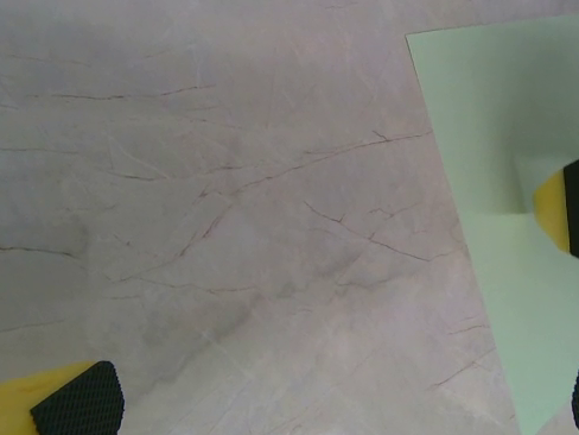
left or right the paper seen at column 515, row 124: right
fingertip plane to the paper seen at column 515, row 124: 15.7 centimetres
